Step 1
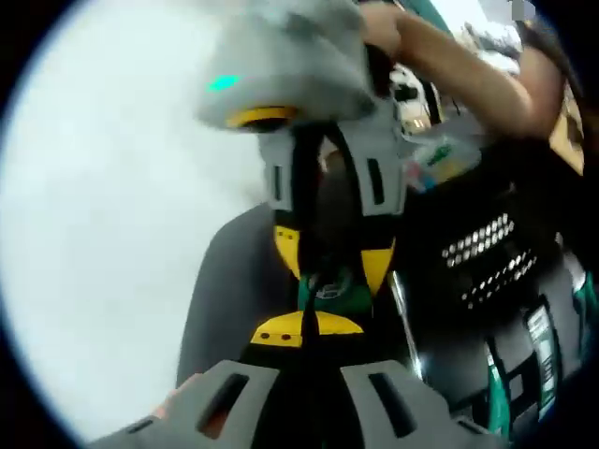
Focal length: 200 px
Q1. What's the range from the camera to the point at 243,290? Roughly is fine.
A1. 236 millimeters

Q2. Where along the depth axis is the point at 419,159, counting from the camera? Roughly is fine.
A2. 220 millimeters

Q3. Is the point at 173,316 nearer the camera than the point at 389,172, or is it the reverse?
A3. the point at 389,172

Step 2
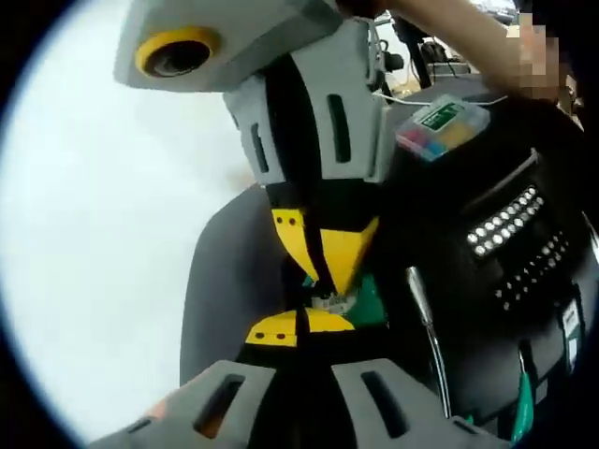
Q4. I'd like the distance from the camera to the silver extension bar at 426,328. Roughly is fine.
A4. 79 millimeters

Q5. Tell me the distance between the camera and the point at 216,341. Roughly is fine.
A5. 181 millimeters

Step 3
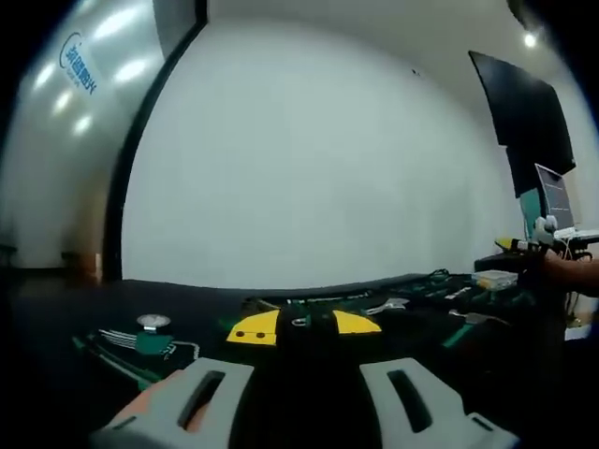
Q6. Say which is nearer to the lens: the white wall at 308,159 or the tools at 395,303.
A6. the tools

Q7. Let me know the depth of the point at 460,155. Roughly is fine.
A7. 1054 millimeters

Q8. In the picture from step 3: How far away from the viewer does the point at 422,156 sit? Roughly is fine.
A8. 898 millimeters

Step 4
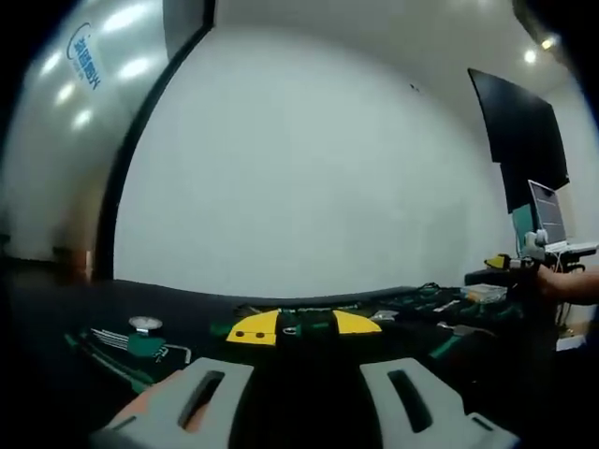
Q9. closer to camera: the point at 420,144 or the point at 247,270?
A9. the point at 247,270

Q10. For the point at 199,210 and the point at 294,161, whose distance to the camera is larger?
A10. the point at 294,161

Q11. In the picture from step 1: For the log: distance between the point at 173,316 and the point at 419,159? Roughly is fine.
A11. 457 millimeters

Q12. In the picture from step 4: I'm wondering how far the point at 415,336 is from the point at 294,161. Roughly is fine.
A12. 670 millimeters

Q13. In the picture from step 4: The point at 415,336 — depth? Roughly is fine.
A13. 184 millimeters

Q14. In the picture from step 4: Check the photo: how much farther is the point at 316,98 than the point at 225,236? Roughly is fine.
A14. 192 millimeters

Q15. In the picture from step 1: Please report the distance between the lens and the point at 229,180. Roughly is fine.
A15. 569 millimeters

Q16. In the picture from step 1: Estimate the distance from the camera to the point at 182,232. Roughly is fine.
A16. 355 millimeters

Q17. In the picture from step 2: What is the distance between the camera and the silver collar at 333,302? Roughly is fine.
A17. 114 millimeters

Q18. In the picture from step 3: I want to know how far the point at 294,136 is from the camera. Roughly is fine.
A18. 698 millimeters

